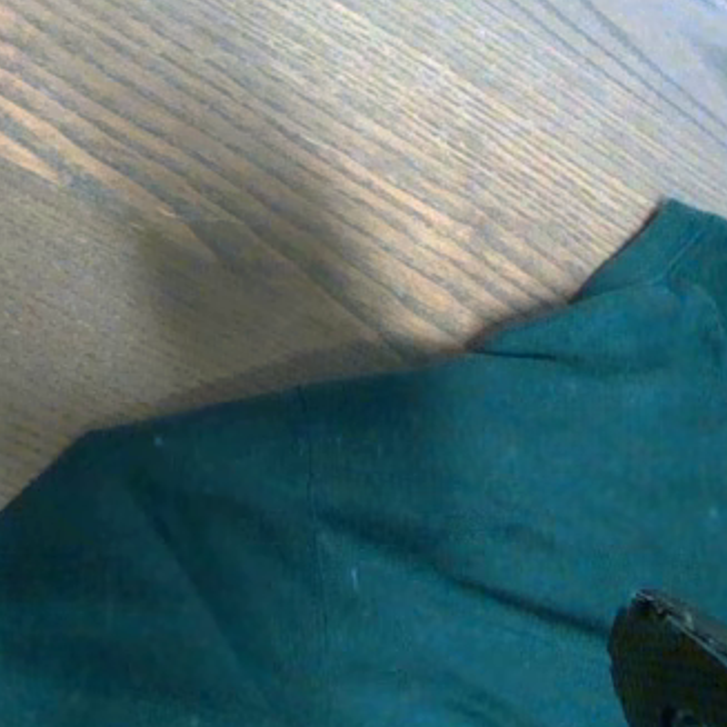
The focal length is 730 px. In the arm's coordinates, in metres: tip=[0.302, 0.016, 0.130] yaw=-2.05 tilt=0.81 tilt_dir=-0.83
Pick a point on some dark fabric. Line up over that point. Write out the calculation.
Dark fabric: pixel (303, 579)
Going straight down, the gripper lands at: (117, 608)
Error right in the image: about 0.061 m
Error up in the image: about 0.010 m
Image right, in the arm's axes = (cos(yaw), sin(yaw)) = (cos(-2.05), sin(-2.05)) = (-0.461, -0.887)
Image up, in the arm's axes = (-sin(yaw), cos(yaw)) = (0.887, -0.461)
Move = error right * image right + error up * image up = 0.061 * (-0.461, -0.887) + 0.010 * (0.887, -0.461) = (-0.019, -0.059) m
New position = tip + move = (0.302, 0.016) + (-0.019, -0.059) = (0.283, -0.043) m
Distance to move = sqrt((-0.019)^2 + (-0.059)^2) = 0.062 m
Lined up before the move (within 0.02 m)? 0.062 >= 0.02, so no
